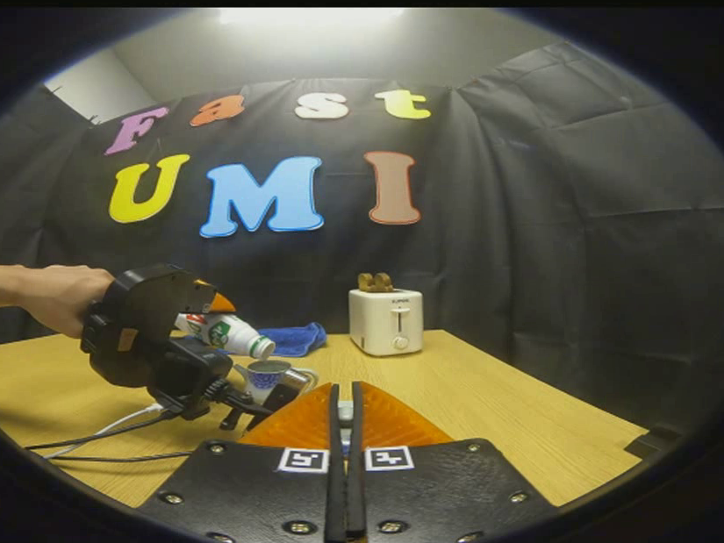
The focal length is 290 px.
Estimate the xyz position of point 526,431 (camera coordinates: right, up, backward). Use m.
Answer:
(0.183, -0.184, -0.205)

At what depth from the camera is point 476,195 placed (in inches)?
29.49

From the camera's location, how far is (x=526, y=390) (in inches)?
12.07

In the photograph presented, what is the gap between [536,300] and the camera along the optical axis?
1.871 feet

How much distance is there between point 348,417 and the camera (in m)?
0.10

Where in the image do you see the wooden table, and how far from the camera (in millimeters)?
(466, 399), 313 millimeters

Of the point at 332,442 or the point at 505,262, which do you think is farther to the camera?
the point at 505,262

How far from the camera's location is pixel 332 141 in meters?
0.81

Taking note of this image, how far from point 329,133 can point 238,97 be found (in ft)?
1.56

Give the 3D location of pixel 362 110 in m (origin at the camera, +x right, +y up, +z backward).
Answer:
(0.024, 0.660, -0.847)

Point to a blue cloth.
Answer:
[295, 338]

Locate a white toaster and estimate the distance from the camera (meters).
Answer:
(385, 320), 0.534 meters

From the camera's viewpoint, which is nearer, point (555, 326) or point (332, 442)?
point (332, 442)

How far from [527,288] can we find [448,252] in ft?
0.88

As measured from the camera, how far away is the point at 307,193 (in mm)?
769

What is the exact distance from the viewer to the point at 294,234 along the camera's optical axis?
75.4 cm

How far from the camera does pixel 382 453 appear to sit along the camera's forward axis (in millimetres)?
66

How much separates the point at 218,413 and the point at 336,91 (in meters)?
1.18

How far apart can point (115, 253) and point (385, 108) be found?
1.13 metres

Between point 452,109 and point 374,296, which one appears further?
point 452,109

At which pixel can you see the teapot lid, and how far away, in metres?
[343,412], 0.103 metres
